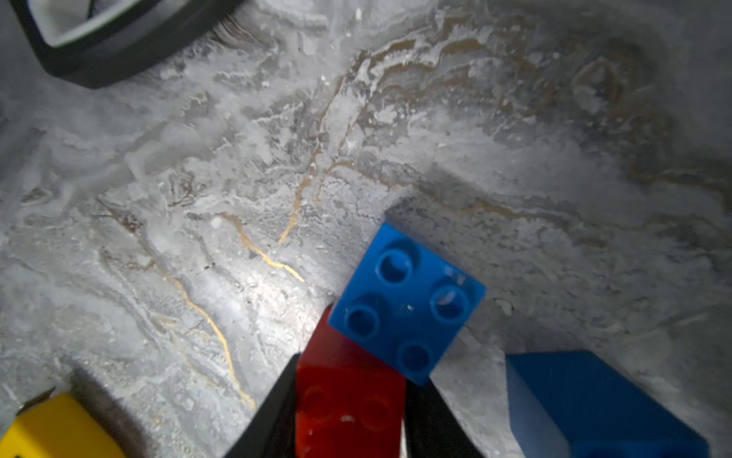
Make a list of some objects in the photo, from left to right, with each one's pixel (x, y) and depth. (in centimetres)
- black plastic object: [148, 33], 9.4 cm
- blue toy brick: [403, 304], 6.8 cm
- blue block: [573, 404], 7.8 cm

